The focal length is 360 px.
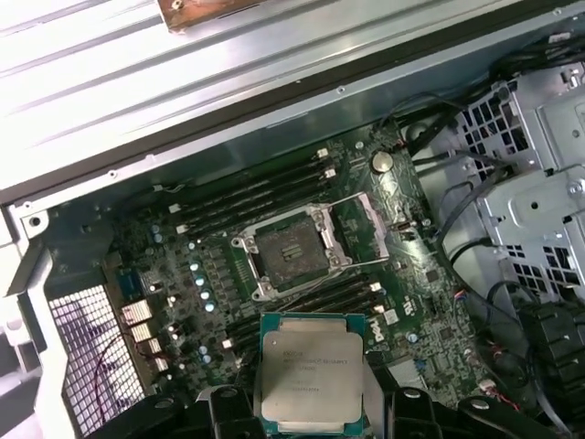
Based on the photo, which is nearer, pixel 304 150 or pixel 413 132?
pixel 304 150

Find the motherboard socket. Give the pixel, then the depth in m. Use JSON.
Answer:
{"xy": [292, 251], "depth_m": 0.351}

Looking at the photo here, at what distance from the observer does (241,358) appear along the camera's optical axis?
34.4 cm

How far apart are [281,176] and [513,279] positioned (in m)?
0.26

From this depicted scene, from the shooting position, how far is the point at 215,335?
35.0cm

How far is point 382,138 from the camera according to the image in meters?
0.36

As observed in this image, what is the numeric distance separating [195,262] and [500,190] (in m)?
0.27

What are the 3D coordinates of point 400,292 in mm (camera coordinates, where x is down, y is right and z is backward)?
(68, 109, -357)

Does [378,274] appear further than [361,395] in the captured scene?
Yes

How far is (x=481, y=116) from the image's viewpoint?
332 mm

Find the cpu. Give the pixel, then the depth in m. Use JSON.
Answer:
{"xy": [309, 368], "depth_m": 0.153}

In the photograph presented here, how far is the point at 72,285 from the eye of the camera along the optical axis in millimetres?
267

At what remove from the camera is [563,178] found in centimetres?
28.0

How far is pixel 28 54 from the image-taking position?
14.50 inches

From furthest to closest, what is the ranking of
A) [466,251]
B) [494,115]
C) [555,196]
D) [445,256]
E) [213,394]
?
[466,251]
[445,256]
[494,115]
[555,196]
[213,394]

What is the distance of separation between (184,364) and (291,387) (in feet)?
0.75

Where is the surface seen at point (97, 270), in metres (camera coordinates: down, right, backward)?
(0.039, -0.162, -0.301)

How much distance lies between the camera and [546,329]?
11.23 inches

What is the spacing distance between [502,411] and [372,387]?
4.2cm
